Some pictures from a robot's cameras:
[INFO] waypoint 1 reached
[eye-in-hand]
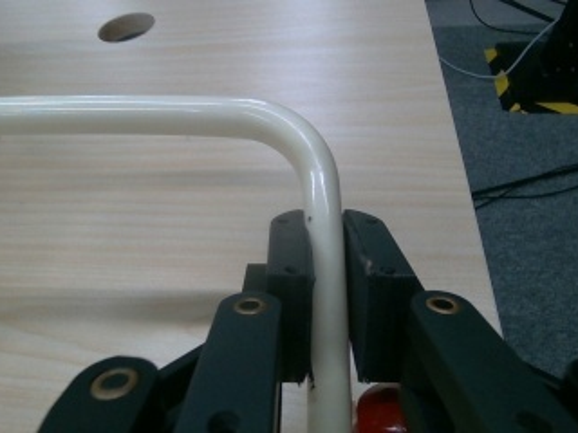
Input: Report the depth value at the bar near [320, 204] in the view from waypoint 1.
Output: 9.7 cm
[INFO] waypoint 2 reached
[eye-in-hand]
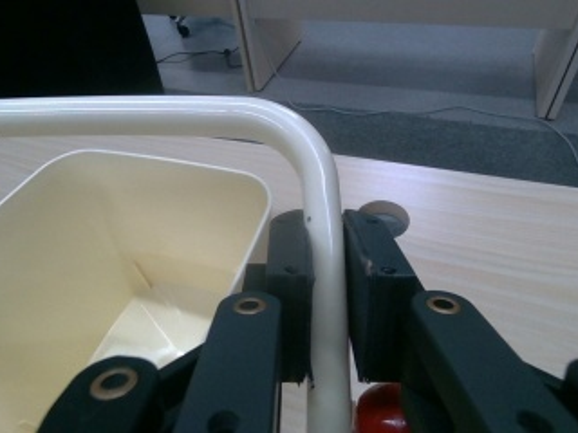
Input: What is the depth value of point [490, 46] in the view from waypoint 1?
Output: 134.9 cm
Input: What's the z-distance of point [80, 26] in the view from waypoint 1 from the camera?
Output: 34.9 cm
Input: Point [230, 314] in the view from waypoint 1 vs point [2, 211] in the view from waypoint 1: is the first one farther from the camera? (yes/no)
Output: no
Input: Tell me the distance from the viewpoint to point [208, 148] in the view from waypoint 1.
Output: 23.4 cm
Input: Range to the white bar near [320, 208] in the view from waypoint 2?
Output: 9.9 cm
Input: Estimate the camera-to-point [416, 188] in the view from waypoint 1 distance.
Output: 20.0 cm
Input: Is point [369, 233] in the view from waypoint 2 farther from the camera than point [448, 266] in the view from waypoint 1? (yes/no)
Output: no
